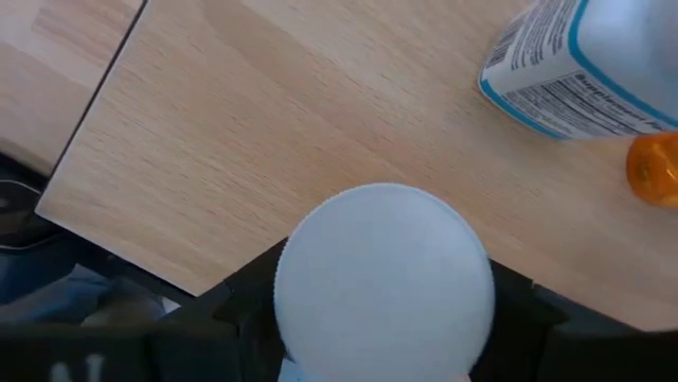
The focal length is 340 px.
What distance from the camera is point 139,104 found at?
13.2cm

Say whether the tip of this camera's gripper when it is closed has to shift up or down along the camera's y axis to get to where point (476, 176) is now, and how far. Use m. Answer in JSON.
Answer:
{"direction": "up", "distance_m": 0.024}

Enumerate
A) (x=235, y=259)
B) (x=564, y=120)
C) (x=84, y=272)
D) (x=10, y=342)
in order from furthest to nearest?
1. (x=84, y=272)
2. (x=235, y=259)
3. (x=564, y=120)
4. (x=10, y=342)

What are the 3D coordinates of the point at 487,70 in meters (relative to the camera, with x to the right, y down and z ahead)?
(0.057, -0.046, 0.131)

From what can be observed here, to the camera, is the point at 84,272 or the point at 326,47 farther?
the point at 84,272

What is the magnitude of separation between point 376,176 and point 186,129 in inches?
3.07

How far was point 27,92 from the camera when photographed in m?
0.175

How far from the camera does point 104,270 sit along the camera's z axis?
0.174m

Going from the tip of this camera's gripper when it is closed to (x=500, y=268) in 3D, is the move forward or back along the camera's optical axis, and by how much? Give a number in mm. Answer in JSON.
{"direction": "back", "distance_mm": 32}

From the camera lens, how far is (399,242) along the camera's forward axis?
71 mm

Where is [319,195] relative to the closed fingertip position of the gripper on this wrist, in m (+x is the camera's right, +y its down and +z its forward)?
(-0.019, -0.016, 0.031)

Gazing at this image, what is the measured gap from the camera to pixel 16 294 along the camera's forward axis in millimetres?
136

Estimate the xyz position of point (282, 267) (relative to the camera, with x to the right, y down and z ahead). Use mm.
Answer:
(-12, 16, 73)

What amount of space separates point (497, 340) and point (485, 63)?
0.108 meters

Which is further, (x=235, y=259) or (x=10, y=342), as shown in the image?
(x=235, y=259)

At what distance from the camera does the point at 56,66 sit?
17.4 cm

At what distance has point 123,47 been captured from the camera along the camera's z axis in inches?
5.09

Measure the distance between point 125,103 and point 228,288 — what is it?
102 millimetres

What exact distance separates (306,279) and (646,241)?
6.54 inches

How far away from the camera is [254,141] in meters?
0.137

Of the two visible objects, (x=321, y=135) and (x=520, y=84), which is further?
(x=321, y=135)

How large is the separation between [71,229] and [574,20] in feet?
0.605

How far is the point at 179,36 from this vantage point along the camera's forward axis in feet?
0.427

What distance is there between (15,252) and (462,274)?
0.509ft

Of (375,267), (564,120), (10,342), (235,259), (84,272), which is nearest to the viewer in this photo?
(10,342)

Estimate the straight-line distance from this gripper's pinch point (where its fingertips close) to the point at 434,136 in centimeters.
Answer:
5.9

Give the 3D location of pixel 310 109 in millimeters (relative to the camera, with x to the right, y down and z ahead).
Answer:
(-11, -32, 137)
